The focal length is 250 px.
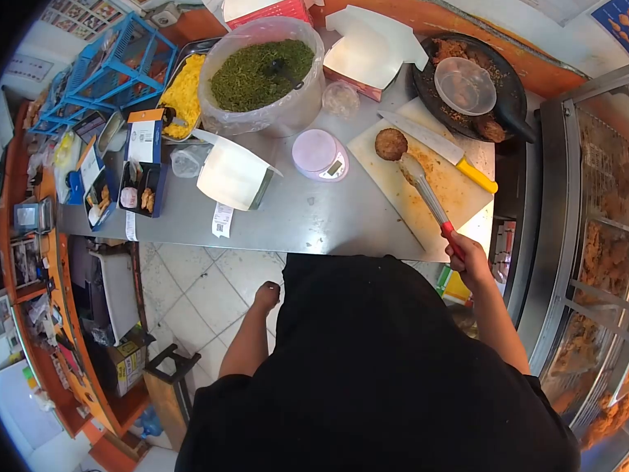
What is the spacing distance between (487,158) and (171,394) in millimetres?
2305

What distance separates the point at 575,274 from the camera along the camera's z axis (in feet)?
1.217

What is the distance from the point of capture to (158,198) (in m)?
0.697

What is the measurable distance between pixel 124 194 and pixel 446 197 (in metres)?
1.016

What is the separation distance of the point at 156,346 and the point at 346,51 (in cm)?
261.6

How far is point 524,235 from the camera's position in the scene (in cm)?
56.4

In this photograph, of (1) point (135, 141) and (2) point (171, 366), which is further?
(2) point (171, 366)

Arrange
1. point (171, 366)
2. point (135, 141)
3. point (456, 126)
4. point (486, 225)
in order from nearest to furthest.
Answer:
point (456, 126) → point (486, 225) → point (135, 141) → point (171, 366)

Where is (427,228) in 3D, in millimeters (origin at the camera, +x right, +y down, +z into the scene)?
(286, -22, 595)

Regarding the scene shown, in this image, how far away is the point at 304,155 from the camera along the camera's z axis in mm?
604

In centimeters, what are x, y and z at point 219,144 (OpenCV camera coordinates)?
(-25.8, -24.2, 61.0)

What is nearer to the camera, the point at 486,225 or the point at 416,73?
the point at 416,73

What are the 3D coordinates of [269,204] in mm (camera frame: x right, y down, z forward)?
(-123, -85, 669)

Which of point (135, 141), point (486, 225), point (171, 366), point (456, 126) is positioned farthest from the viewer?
point (171, 366)

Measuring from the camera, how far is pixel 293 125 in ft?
1.969

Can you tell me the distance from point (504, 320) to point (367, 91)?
0.625 m

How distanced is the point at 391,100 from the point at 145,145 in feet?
2.510

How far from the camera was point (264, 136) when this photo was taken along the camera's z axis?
26.33 inches

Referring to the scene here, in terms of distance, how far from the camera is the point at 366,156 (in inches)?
23.62

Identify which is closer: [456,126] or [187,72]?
[456,126]

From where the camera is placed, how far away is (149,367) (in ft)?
4.563

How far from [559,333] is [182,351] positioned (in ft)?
8.075

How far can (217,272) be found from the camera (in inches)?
65.68
